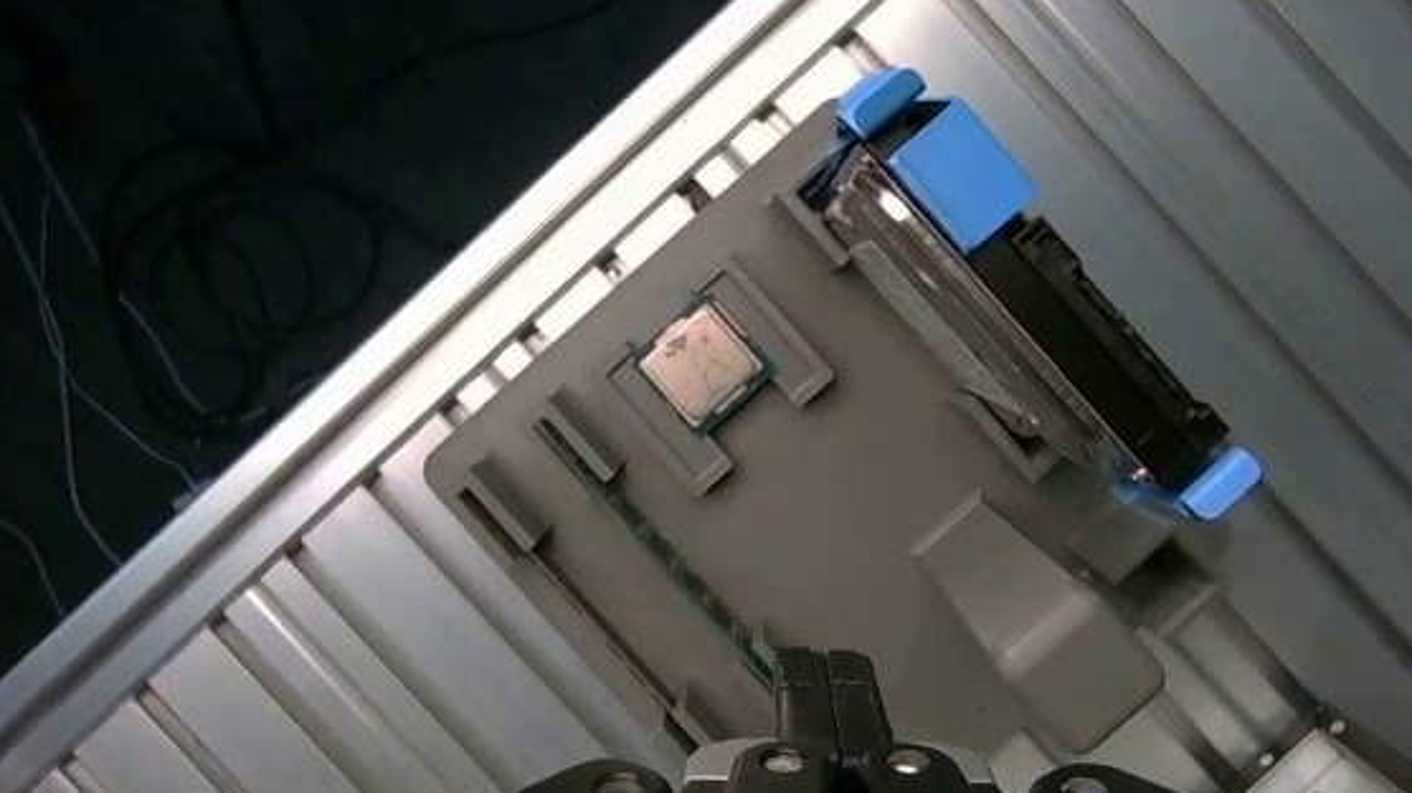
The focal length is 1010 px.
How wide is the square chip from the gripper's point of view?
1. 144 millimeters 2. 54 millimeters 3. 88 millimeters 4. 33 millimeters
4

